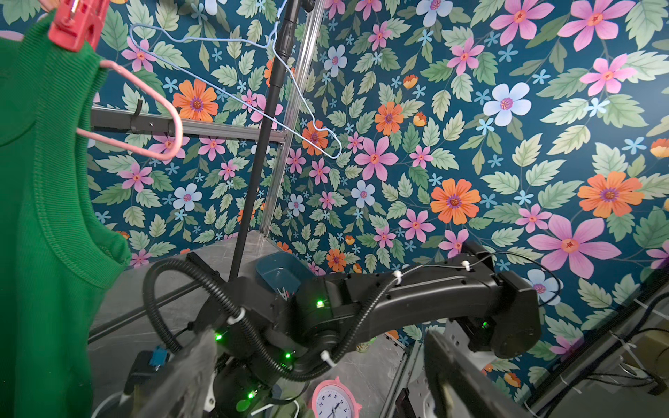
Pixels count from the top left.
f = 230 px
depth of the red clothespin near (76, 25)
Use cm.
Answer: 14.1 centimeters
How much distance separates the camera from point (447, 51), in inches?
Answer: 22.8 inches
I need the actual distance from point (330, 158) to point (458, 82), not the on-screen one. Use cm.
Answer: 42.4 centimeters
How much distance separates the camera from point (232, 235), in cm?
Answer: 95.1 centimeters
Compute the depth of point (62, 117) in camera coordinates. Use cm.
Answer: 16.7 centimeters
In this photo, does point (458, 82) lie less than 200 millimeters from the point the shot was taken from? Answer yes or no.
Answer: no
